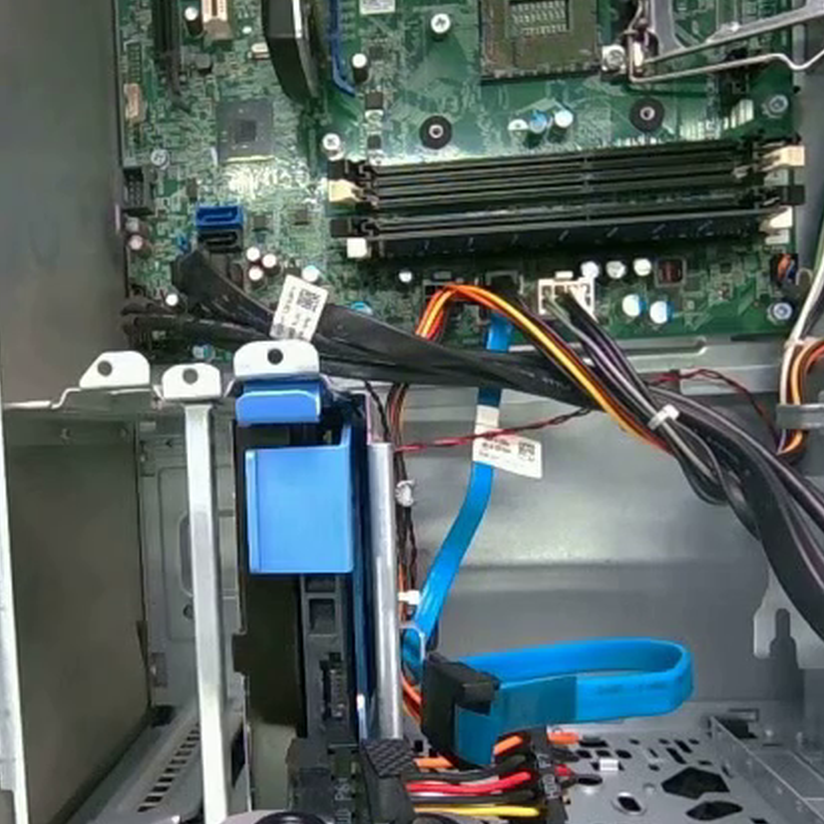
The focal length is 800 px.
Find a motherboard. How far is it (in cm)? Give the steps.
Location: (382, 142)
Edges: (124, 160), (801, 160)
Size in the image = 801 - 124 = 677 px
Physical size ~ 23.9 cm
Distance from the camera = focal length * physical size / size in the image = 800 * 23.9 / 677 = 28.2 cm
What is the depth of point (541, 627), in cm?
31.4
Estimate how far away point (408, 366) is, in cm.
23.9
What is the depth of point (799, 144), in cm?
26.3
